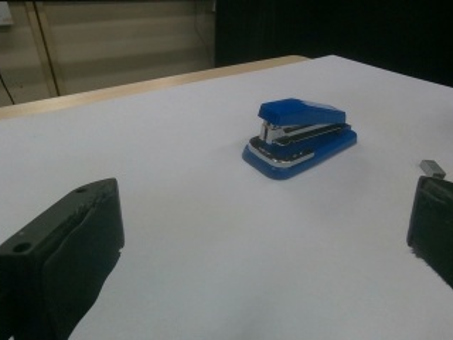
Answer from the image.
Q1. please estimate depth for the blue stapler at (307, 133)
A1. Approximately 30.3 cm

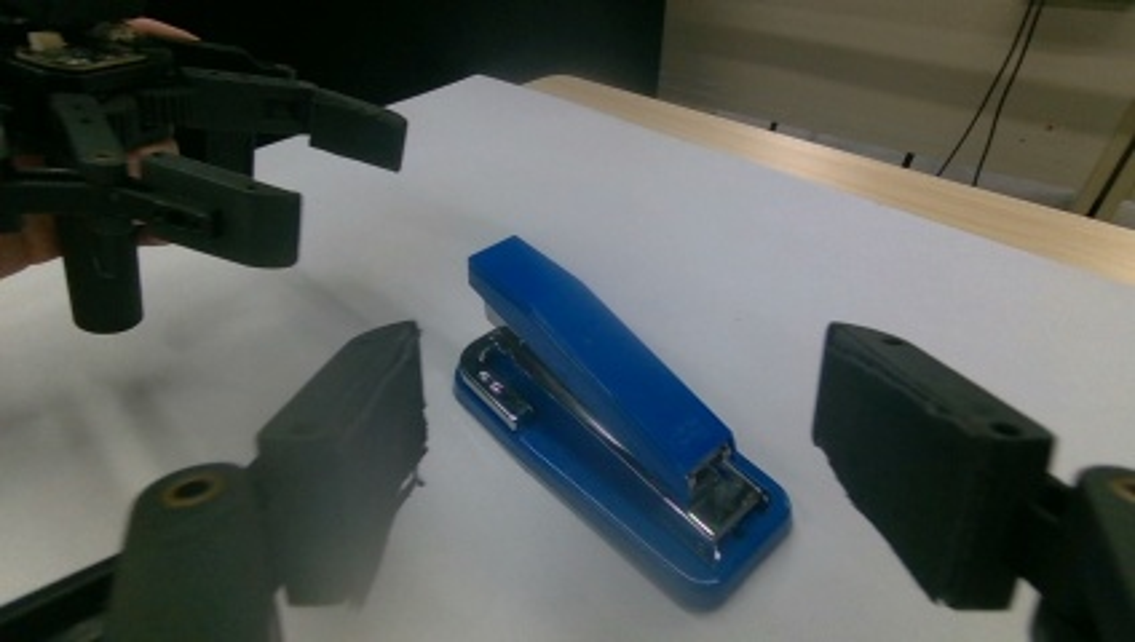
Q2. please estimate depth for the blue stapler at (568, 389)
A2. Approximately 19.1 cm

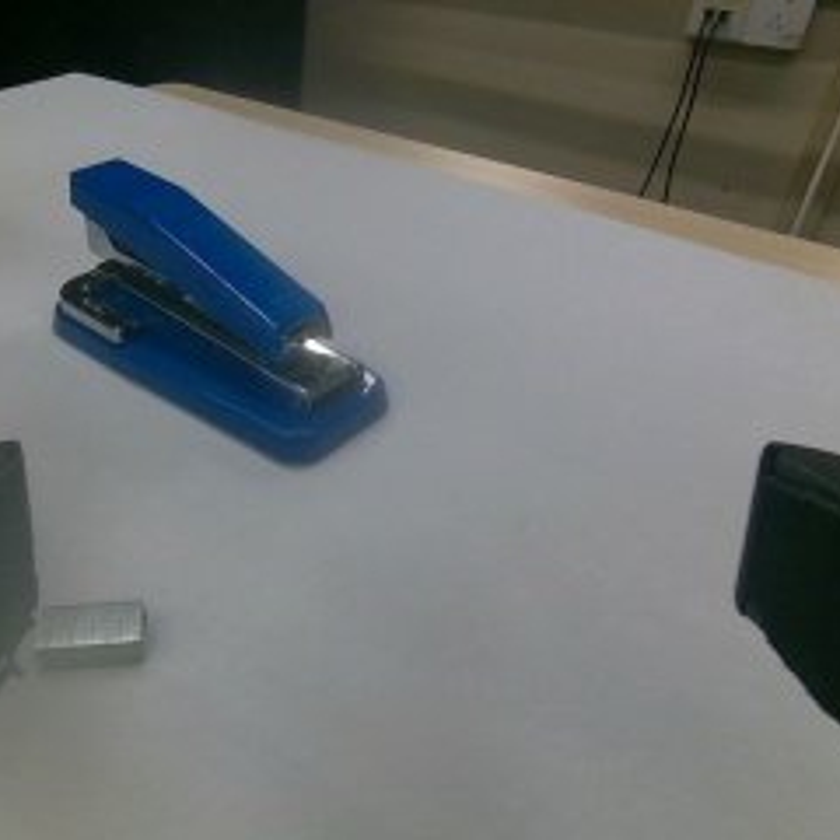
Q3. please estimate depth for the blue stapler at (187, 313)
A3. Approximately 26.3 cm

